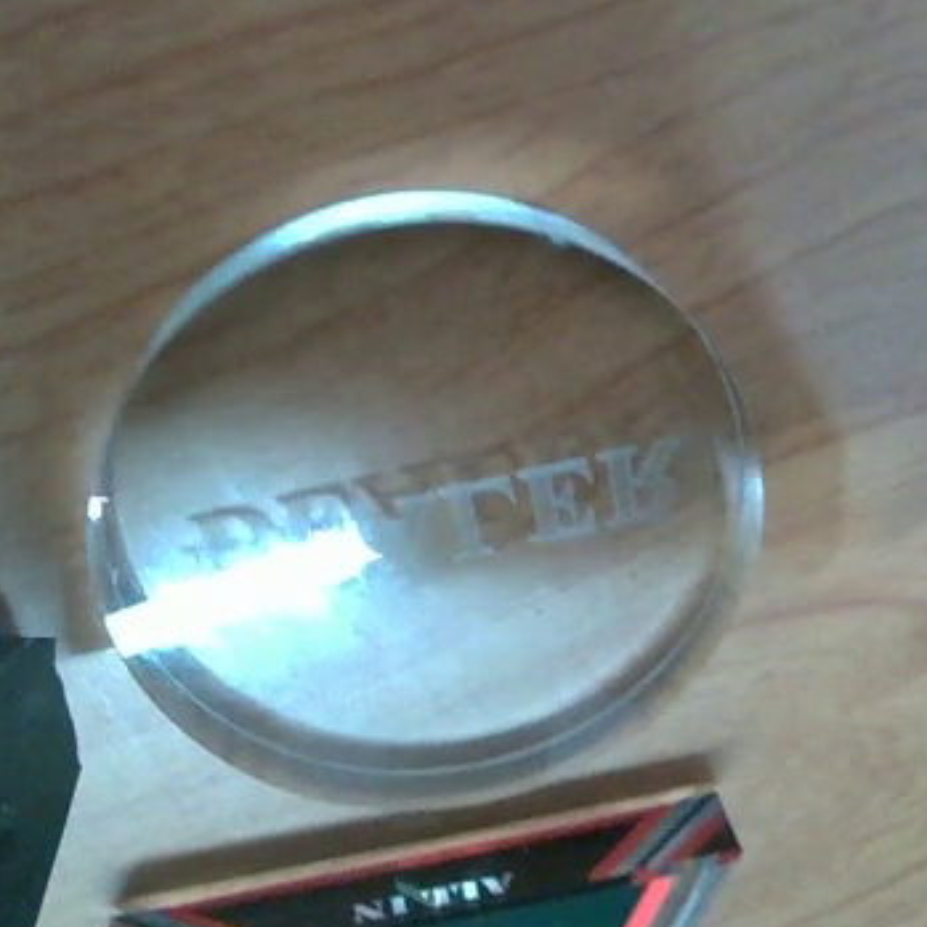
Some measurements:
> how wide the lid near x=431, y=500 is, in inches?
2.6 inches
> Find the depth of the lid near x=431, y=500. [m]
0.103 metres
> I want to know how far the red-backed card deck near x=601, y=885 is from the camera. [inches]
4.6 inches
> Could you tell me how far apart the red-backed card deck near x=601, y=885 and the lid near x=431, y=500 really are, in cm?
5.1 centimetres
